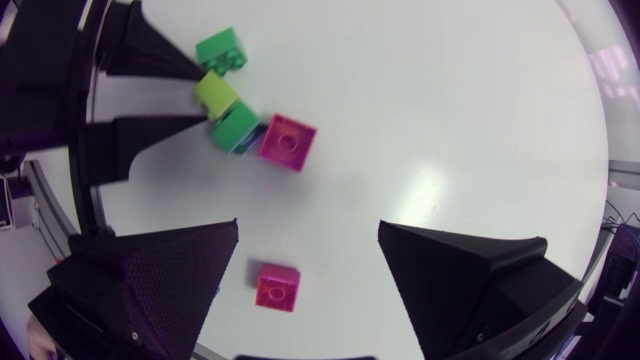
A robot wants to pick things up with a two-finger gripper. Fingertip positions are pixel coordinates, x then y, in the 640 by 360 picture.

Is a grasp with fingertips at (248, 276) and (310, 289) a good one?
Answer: Yes

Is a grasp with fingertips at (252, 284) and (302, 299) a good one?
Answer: Yes

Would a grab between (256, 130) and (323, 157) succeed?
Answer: No

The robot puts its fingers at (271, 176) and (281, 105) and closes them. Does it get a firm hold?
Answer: Yes

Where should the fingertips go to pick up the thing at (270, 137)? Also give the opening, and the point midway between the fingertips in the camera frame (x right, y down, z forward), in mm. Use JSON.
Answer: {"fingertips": [[266, 183], [314, 104]], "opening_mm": 69, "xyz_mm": [-15, -18, 166]}

